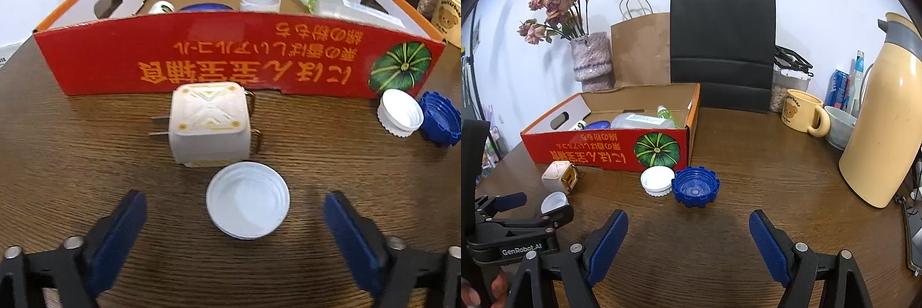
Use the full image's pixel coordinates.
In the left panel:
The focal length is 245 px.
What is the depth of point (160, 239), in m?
0.114
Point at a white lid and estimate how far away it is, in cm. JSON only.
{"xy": [247, 205], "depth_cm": 11.2}
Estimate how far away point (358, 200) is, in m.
0.128
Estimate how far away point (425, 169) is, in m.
0.139
